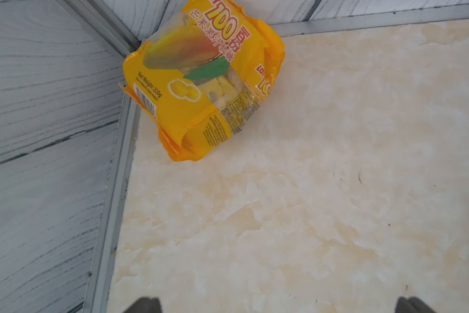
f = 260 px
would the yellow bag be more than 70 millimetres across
Yes.
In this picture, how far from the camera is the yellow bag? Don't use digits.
Two hundred eighty-six millimetres.
